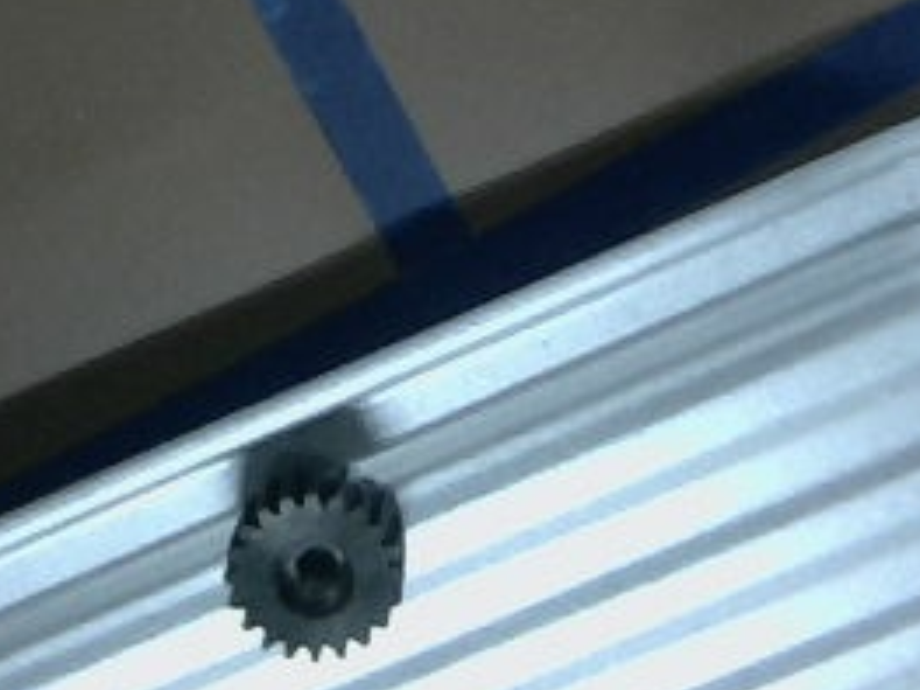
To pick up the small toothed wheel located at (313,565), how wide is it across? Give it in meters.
0.020 m
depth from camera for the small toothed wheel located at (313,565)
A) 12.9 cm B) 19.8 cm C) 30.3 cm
B
